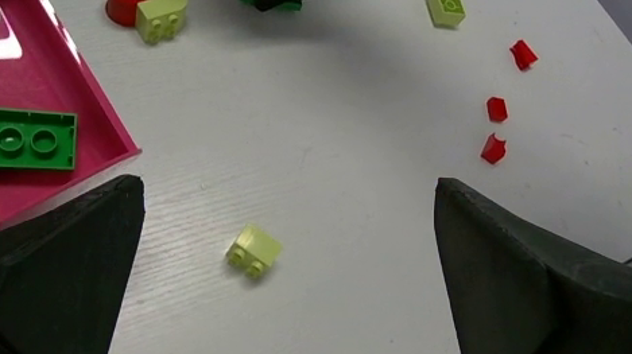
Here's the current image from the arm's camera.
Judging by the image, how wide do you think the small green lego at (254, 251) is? 3.0 centimeters
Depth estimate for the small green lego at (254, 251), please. 38.1 centimeters
